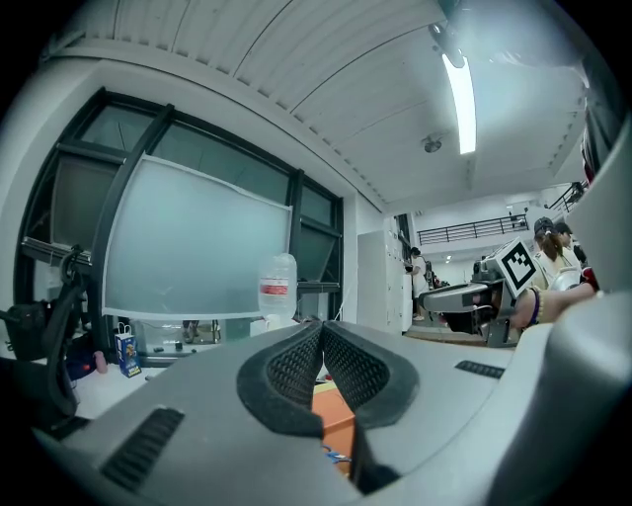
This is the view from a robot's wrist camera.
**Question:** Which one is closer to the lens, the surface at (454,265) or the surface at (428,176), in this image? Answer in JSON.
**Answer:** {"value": "surface at (428,176)"}

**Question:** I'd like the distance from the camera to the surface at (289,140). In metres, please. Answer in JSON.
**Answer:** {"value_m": 1.36}

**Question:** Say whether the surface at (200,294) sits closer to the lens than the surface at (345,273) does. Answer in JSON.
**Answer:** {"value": true}

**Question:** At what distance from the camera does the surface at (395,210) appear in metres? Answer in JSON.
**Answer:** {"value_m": 2.88}

